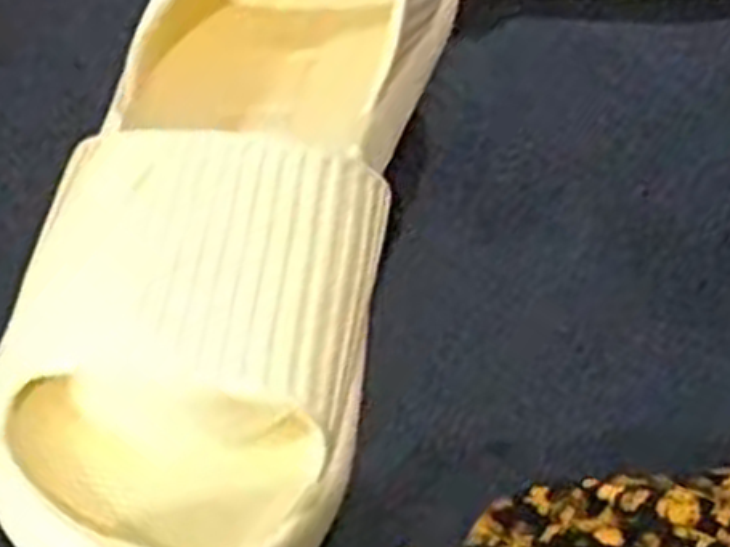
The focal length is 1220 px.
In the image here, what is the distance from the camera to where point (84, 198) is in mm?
355

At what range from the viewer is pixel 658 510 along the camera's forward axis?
10.65 inches

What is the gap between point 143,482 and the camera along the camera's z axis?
1.042 feet

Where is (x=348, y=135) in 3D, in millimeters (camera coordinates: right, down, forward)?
(-5, -42, 371)

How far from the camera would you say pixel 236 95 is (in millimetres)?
406

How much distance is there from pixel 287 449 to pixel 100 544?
5.3 cm

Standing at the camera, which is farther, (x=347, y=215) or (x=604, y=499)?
(x=347, y=215)

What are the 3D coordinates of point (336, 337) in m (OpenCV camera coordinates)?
(-0.008, 0.017, 0.327)

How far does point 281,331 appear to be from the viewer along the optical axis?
1.050ft

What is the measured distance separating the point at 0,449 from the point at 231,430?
63mm

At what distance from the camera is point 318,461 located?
31.5 centimetres

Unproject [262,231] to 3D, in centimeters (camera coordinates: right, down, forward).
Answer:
(-2.8, -1.1, 32.7)

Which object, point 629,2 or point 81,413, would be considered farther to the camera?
point 629,2

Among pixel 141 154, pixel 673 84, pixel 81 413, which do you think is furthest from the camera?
pixel 673 84

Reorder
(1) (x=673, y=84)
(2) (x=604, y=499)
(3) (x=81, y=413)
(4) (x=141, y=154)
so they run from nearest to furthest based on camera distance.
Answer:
(2) (x=604, y=499), (3) (x=81, y=413), (4) (x=141, y=154), (1) (x=673, y=84)

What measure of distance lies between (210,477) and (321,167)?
9.0 centimetres

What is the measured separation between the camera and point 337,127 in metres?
0.38

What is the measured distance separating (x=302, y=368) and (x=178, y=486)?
45 mm

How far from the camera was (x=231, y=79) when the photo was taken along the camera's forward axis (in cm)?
41.1

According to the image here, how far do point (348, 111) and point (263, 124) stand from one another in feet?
0.10

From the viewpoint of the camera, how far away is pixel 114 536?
0.31 metres

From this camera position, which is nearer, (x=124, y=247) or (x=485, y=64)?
(x=124, y=247)
